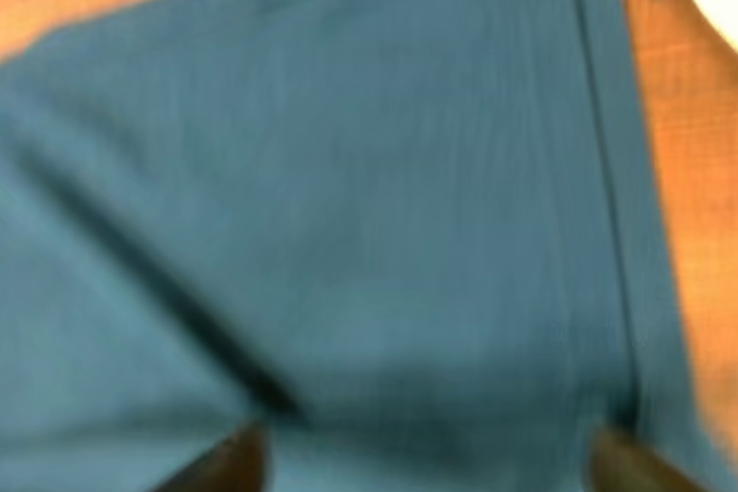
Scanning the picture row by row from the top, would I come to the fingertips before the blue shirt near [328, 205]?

no

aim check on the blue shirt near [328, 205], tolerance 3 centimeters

no

